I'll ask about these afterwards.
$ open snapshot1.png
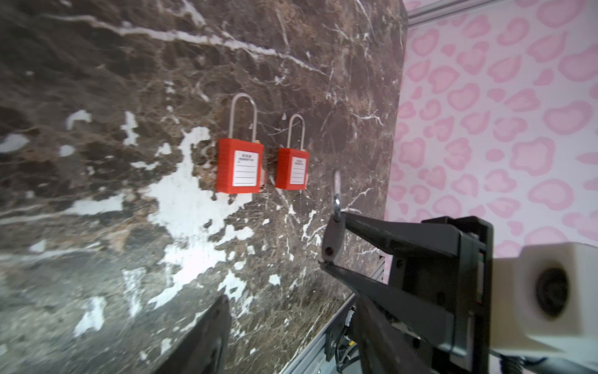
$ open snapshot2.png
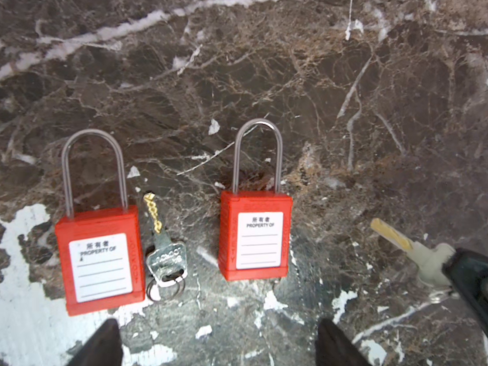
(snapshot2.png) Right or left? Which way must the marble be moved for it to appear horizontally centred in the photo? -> left
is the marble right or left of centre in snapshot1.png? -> left
